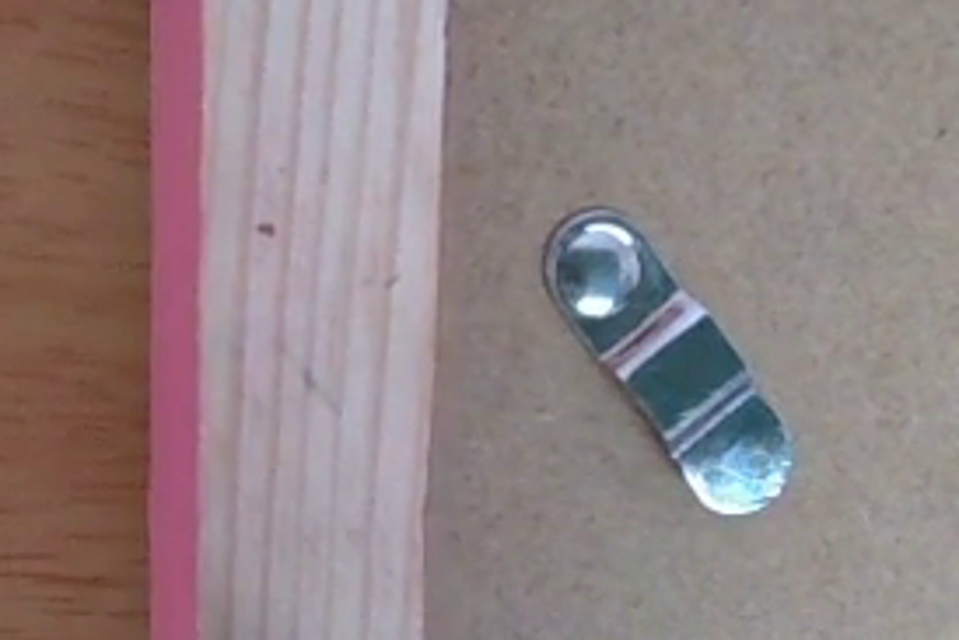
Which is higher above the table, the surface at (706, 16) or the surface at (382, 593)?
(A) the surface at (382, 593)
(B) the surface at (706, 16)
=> A
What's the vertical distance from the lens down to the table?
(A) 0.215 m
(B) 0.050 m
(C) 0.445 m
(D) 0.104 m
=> D
